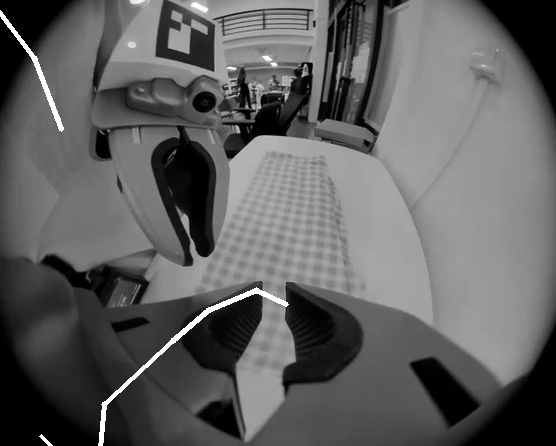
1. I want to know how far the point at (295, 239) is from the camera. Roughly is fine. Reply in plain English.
Looking through the camera, the point at (295, 239) is about 248 millimeters away.
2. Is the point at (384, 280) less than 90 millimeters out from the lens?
no
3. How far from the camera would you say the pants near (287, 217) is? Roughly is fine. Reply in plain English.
Seen from the camera, the pants near (287, 217) lie at a depth of 279 millimeters.
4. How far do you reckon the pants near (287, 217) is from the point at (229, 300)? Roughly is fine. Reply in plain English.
Measured point to point, the pants near (287, 217) and the point at (229, 300) are 220 millimeters apart.
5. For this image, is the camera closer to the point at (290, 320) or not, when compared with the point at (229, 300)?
no
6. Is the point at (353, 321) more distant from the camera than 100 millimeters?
no
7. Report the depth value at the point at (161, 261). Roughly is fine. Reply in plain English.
The distance between the lens and the point at (161, 261) is 209 millimeters.
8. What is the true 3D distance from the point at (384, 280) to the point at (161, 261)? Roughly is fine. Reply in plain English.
The distance of the point at (384, 280) from the point at (161, 261) is about 443 millimeters.
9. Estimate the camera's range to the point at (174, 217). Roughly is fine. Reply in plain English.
From the lens, the point at (174, 217) is about 74 millimeters away.
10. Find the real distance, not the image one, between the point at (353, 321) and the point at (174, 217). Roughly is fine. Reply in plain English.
Going straight from the point at (353, 321) to the point at (174, 217) covers 116 millimeters.
